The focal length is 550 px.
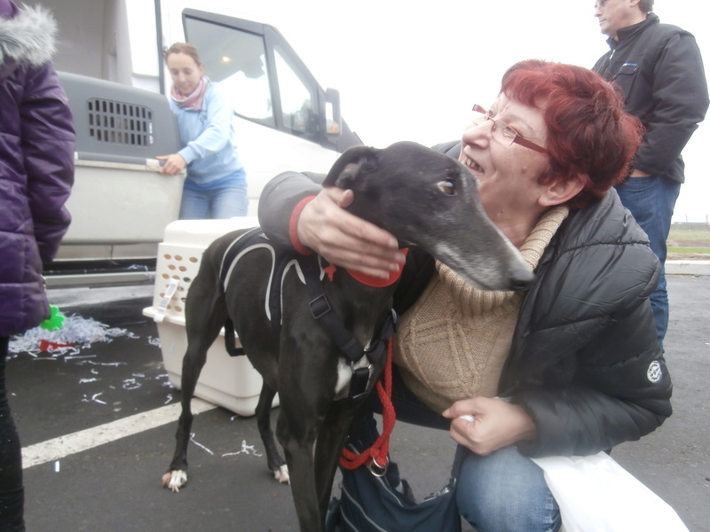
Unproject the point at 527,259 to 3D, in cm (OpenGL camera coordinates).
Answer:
(45, 2, -142)

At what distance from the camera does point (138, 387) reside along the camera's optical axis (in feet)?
10.6

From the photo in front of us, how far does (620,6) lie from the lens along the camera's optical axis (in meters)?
2.99

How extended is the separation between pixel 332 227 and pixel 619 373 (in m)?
0.85

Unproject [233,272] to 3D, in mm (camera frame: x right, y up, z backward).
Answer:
(-443, -24, -2006)

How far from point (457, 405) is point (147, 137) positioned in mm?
2839

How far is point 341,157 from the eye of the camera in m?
1.41

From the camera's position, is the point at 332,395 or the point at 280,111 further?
the point at 280,111

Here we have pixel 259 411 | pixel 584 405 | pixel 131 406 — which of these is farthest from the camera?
pixel 131 406

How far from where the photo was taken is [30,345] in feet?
13.1

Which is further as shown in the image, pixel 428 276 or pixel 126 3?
pixel 126 3

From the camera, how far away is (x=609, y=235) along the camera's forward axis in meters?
1.42

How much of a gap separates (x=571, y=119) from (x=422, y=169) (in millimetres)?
438

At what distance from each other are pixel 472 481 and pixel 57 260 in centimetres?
328

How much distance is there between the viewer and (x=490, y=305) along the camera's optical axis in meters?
1.49

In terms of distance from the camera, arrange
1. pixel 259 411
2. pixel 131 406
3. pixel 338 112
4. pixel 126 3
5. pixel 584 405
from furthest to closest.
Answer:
pixel 338 112, pixel 126 3, pixel 131 406, pixel 259 411, pixel 584 405

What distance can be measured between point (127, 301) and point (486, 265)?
5.45 m

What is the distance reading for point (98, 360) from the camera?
12.2 feet

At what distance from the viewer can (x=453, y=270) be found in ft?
4.43

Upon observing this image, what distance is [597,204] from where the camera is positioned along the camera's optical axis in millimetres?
1534

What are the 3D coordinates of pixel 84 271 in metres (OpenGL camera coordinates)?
(-1.95, -0.04, -3.97)

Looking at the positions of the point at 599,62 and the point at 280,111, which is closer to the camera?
the point at 599,62

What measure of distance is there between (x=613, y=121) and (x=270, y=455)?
1.78 m
